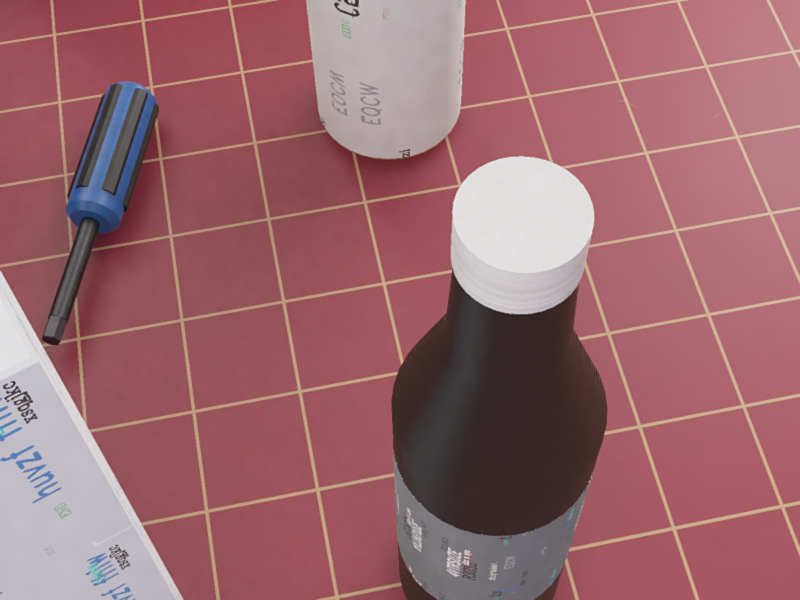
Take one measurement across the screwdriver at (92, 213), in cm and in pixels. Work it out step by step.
Real size ~ 2.3 cm
Endpoints: (67, 205), (119, 222)
Apparent size = sqrt((119 - 67)**2 + (222 - 205)**2) = 55 px
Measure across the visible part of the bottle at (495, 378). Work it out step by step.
Real size ~ 5.5 cm
Endpoints: (396, 378), (600, 378)
Apparent size = 600 - 396 = 204 px
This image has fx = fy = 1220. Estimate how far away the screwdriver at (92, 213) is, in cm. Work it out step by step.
Depth = focal length * real size / apparent size = 1220 * 2.3 / 55 = 51.0 cm
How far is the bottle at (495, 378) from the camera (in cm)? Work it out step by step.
Depth = focal length * real size / apparent size = 1220 * 5.5 / 204 = 32.9 cm
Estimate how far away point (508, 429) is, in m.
0.306
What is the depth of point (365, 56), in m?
0.494
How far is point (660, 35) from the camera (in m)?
0.592
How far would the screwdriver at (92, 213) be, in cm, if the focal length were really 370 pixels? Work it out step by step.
Depth = focal length * real size / apparent size = 370 * 2.3 / 55 = 15.5 cm
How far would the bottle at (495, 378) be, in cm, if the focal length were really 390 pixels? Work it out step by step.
Depth = focal length * real size / apparent size = 390 * 5.5 / 204 = 10.5 cm
